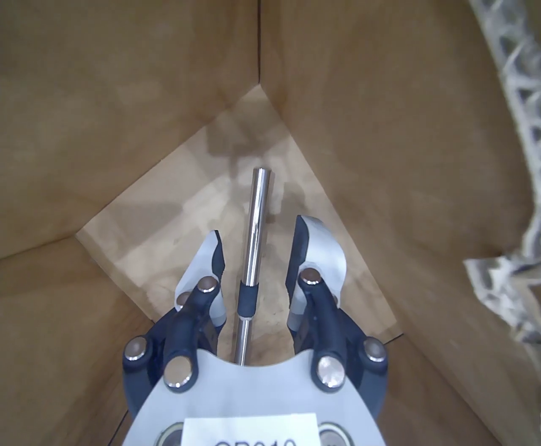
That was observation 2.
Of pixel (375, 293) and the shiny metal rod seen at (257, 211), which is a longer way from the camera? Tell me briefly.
Pixel (375, 293) is the more distant one.
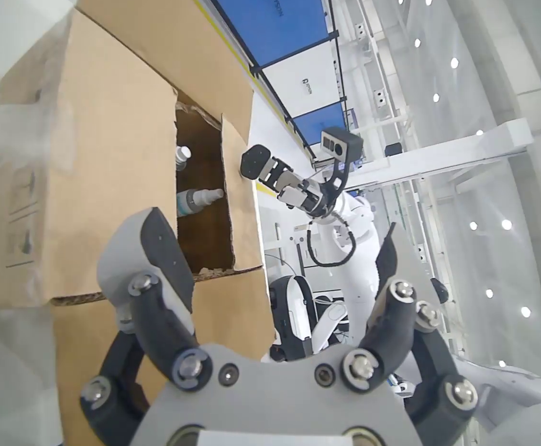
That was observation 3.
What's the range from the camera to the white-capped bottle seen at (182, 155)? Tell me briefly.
Close to 32 centimetres.
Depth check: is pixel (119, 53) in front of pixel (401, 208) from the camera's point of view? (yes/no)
Yes.
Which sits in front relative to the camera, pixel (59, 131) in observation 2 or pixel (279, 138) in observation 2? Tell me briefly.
That would be pixel (59, 131) in observation 2.
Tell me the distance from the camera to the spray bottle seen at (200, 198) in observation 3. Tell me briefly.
I'd say 35 centimetres.
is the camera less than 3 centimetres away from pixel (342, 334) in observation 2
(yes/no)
No.
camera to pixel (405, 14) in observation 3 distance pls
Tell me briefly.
Maybe 460 centimetres.
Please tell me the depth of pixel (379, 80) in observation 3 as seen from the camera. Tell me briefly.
Around 473 centimetres.
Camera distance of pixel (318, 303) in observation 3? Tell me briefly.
Around 219 centimetres.
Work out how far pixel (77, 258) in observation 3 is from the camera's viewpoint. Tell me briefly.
15 centimetres, roughly.
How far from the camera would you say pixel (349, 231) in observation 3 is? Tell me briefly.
44 centimetres.
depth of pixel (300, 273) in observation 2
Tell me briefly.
9 centimetres or so.
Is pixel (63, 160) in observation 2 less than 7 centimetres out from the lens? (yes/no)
No.
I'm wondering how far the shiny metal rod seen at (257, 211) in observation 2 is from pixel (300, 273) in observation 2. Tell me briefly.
~9 centimetres
